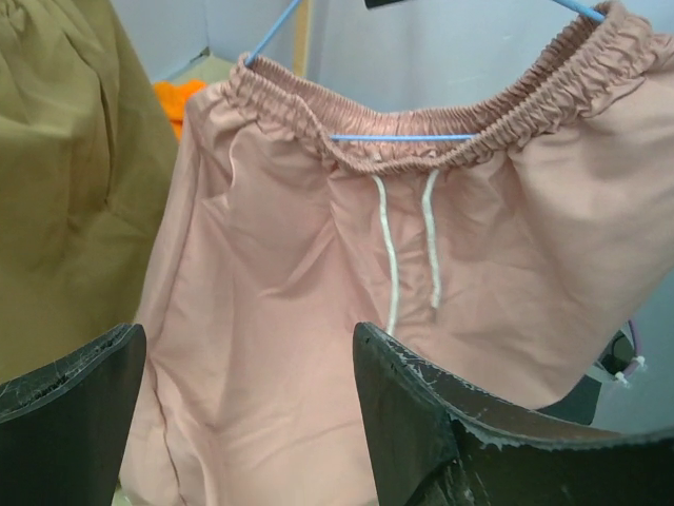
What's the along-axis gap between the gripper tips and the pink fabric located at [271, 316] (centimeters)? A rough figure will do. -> Something like 19 cm.
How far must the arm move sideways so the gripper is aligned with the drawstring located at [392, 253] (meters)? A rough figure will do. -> My estimate is 0.11 m to the right.
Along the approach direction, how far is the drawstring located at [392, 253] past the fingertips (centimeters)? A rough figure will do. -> Roughly 17 cm ahead of the tips.
